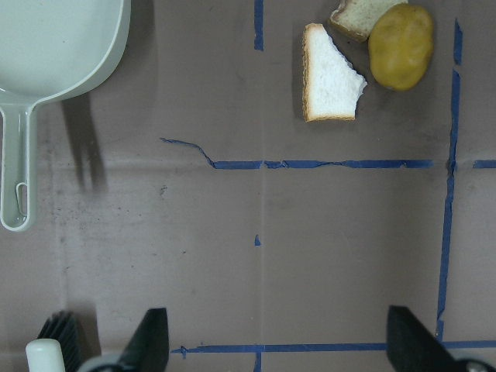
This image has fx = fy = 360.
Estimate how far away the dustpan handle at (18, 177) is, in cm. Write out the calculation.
Real span ≈ 12.7 cm
Endpoints: (18, 231), (19, 105)
Apparent span = sqrt((19 - 18)^2 + (231 - 105)^2) = 126 px
Depth = focal length * real span / apparent span = 360 * 12.7 / 126 = 36.3 cm
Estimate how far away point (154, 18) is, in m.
0.414
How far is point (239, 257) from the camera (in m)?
0.453
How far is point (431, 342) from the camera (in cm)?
11.5
